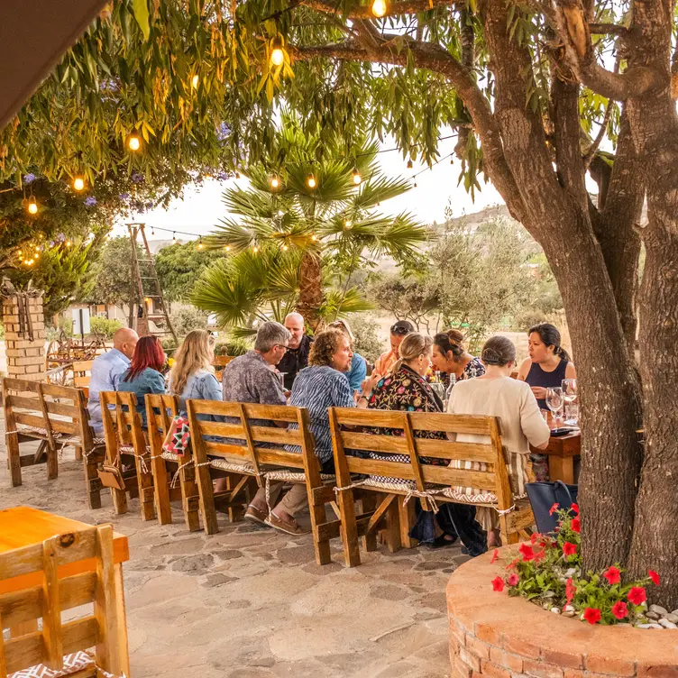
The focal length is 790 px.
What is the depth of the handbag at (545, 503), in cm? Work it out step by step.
Edge pixels: (548, 481), (548, 533)
Real size ≈ 22.2 cm
Apparent size = 533 − 481 = 52 px
Distance from the camera = focal length × real size ÷ apparent size = 790 × 22.2 ÷ 52 = 337.3 cm
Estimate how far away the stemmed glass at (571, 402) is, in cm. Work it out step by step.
Edge pixels: (569, 378), (572, 426)
Real size ≈ 26.0 cm
Apparent size = √((572 − 569)² + (426 − 378)²) = 48 px
Distance from the camera = focal length × real size ÷ apparent size = 790 × 26.0 ÷ 48 = 427.9 cm
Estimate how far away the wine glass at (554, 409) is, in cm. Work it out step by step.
Edge pixels: (554, 387), (555, 428)
Real size ≈ 21.6 cm
Apparent size = √((555 − 554)² + (428 − 387)²) = 41 px
Distance from the camera = focal length × real size ÷ apparent size = 790 × 21.6 ÷ 41 = 416.2 cm
